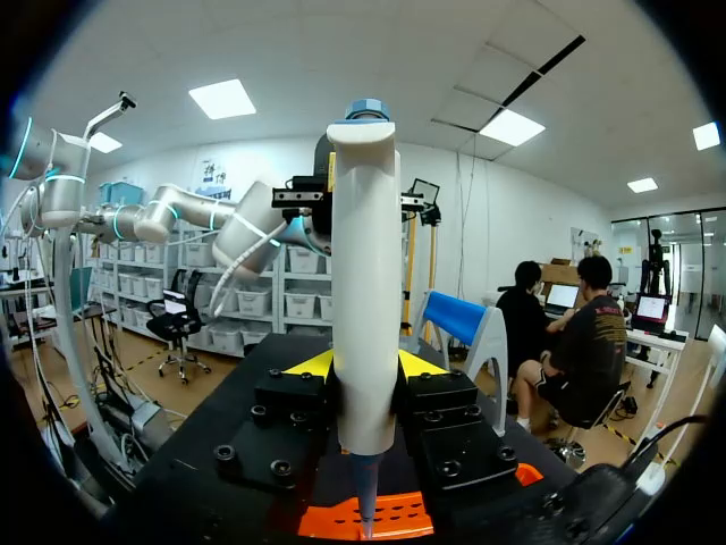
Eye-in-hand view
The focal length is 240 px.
Does the pipette at 363,261 fall at a range of less than 0.034m from the camera?
1) Yes
2) No
2)
Does the point at 214,178 fall at a range of less than 4.3m from the camera?
1) Yes
2) No
1)
Does the point at 550,308 fall at a range of less than 2.5m from the camera?
1) No
2) Yes
2)
Does the point at 537,429 fall at a range of less than 2m from the camera?
1) No
2) Yes
2)
